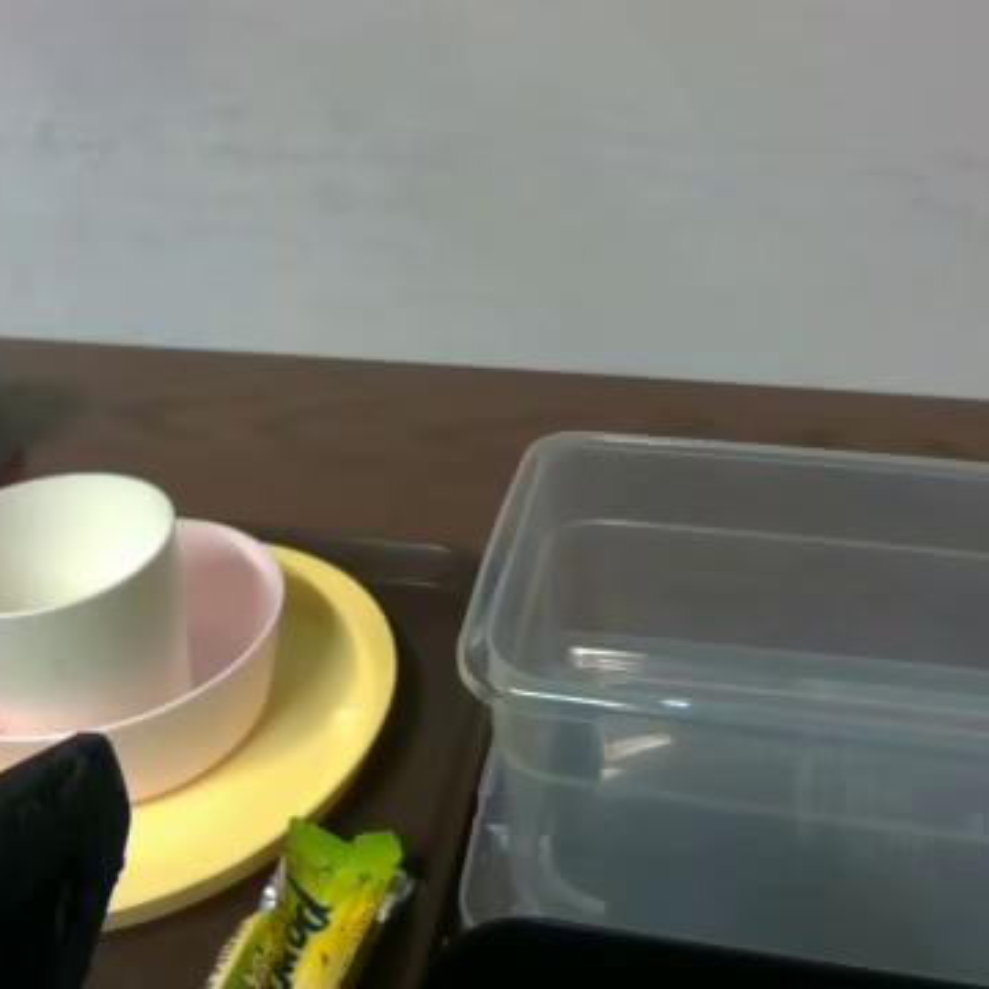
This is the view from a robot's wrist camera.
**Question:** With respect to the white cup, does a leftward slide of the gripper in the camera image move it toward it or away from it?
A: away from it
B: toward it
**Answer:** B

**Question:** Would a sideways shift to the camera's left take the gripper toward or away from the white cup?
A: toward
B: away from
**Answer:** A

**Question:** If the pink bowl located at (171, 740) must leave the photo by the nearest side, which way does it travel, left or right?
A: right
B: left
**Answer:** B

